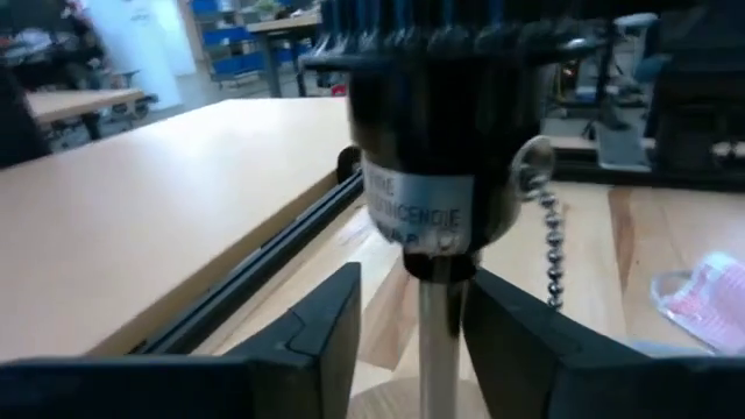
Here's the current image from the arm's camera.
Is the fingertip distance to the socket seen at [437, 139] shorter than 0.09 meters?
Yes.
